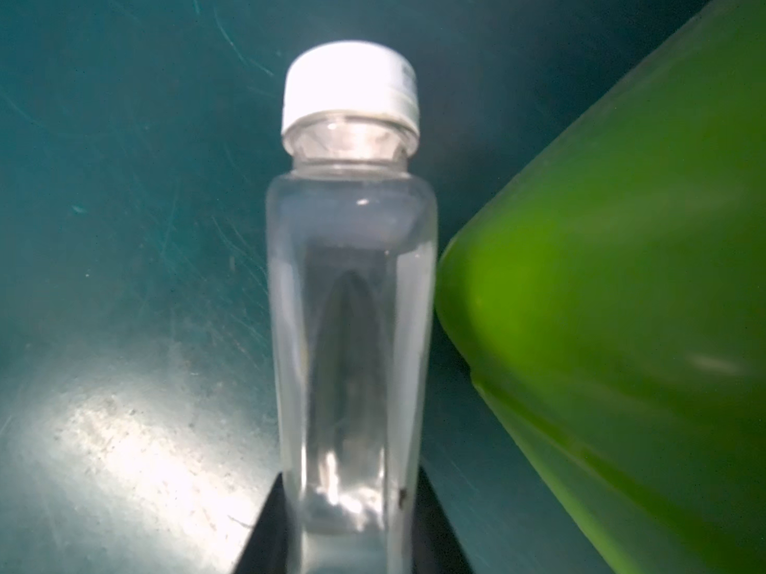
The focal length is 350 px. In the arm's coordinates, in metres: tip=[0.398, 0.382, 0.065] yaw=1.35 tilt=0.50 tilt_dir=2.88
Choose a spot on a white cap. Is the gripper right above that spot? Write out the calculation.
White cap: pixel (349, 76)
Spot straight below the gripper: (328, 424)
Error right in the image ≈ 0.004 m
Error up in the image ≈ 0.097 m
Image right, in the arm's axes = (cos(yaw), sin(yaw)) = (cos(1.35), sin(1.35)) = (0.219, 0.976)
Image up, in the arm's axes = (-sin(yaw), cos(yaw)) = (-0.976, 0.219)
Move = error right × image right + error up × image up = 0.004 × (0.219, 0.976) + 0.097 × (-0.976, 0.219) = (-0.094, 0.025) m
New position = tip + move = (0.398, 0.382) + (-0.094, 0.025) = (0.304, 0.407) m
Length of the move = √((-0.094)² + 0.025²) = 0.097 m
Lined up (within 0.02 m)? 0.097 ≥ 0.02, so no
